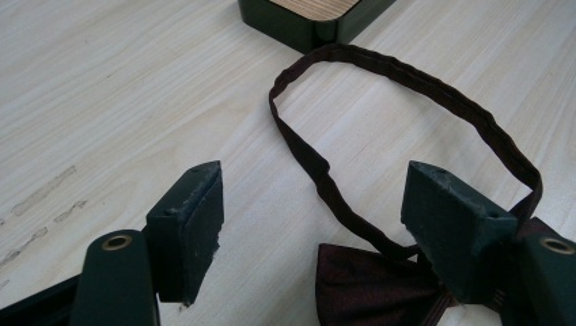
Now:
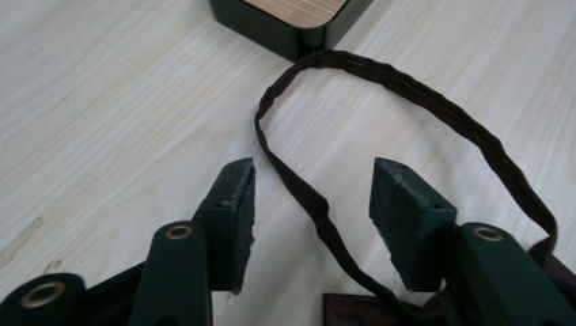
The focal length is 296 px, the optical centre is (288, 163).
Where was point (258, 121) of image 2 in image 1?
[272, 99]
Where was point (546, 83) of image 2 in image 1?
[544, 82]
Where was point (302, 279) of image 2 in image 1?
[300, 232]
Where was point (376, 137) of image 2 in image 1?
[379, 118]
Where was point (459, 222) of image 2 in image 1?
hidden
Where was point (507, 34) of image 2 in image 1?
[507, 41]
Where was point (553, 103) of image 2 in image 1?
[551, 99]
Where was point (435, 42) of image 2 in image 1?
[438, 45]
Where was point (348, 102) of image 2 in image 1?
[355, 89]
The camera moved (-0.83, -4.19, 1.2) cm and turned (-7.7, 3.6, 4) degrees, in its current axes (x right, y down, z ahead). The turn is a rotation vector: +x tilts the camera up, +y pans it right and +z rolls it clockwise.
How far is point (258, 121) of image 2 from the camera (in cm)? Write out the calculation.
In image 1: (272, 99)
Lens distortion: small
With the camera's turn undone = (272, 99) rotated by (7.7, -3.6, -4) degrees = (246, 57)
Disparity in y = 57 - 121 = -64 px
Pixels from centre = 57 - 163 = -106 px
Depth = (focal length * move down - pixels from centre * move ahead) / disparity = (296 * (-4.19) - (-106) * 1.2) / (-64) = (-1240.24 - (-127.2)) / (-64) = -1113.04 / (-64) = 17.4 cm
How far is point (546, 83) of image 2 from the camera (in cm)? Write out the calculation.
In image 1: (544, 82)
Lens distortion: small
With the camera's turn undone = (544, 82) rotated by (7.7, -3.6, -4) degrees = (517, 25)
Disparity in y = 25 - 83 = -58 px
Pixels from centre = 25 - 163 = -138 px
Depth = (focal length * move down - pixels from centre * move ahead) / disparity = (296 * (-4.19) - (-138) * 1.2) / (-58) = (-1240.24 - (-165.6)) / (-58) = -1074.64 / (-58) = 18.5 cm
